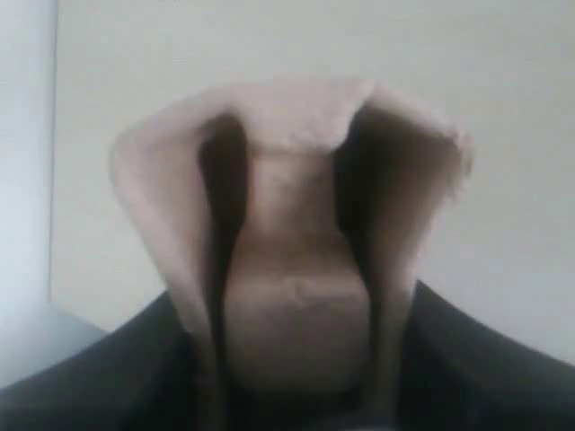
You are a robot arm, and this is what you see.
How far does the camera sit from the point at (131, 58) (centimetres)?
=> Its depth is about 40.4 centimetres.
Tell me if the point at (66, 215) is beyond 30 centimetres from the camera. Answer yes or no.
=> Yes.
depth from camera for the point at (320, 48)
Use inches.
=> It's about 12.7 inches away.
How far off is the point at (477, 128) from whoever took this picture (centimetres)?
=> That's 27.6 centimetres.
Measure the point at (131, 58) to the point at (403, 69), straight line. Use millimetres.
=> Roughly 247 millimetres in a straight line.
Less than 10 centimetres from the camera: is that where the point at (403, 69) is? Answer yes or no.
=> No.
